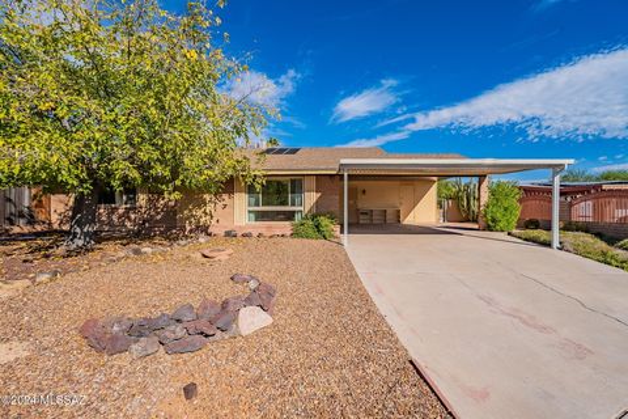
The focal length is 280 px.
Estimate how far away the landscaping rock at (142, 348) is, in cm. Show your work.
Edge pixels: (129, 351), (159, 341)
True span ~ 34.5 cm
Span in the image = sqrt((159 - 129)**2 + (351 - 341)**2) = 32 px
Distance = focal length * true span / span in the image = 280 * 34.5 / 32 = 301.9 cm
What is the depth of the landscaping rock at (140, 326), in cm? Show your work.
Edge pixels: (127, 331), (152, 331)
True span ~ 29.9 cm
Span in the image = 152 - 127 = 25 px
Distance = focal length * true span / span in the image = 280 * 29.9 / 25 = 334.9 cm
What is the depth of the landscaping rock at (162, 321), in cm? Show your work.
Edge pixels: (147, 325), (171, 316)
True span ~ 30.2 cm
Span in the image = sqrt((171 - 147)**2 + (325 - 316)**2) = 26 px
Distance = focal length * true span / span in the image = 280 * 30.2 / 26 = 325.2 cm
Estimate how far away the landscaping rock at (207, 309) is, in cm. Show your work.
Edge pixels: (196, 309), (220, 309)
True span ~ 30.6 cm
Span in the image = 220 - 196 = 24 px
Distance = focal length * true span / span in the image = 280 * 30.6 / 24 = 357.0 cm
